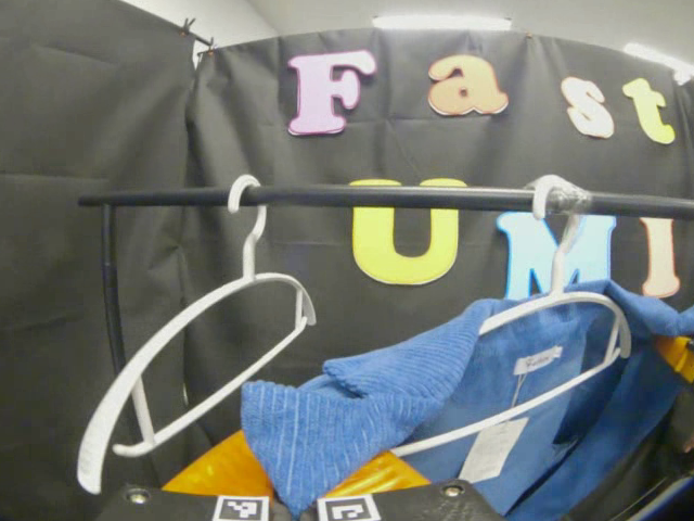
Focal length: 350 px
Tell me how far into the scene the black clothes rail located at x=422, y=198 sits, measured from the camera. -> 9.6 inches
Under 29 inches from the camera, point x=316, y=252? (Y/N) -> N
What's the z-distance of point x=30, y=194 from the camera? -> 20.8 inches
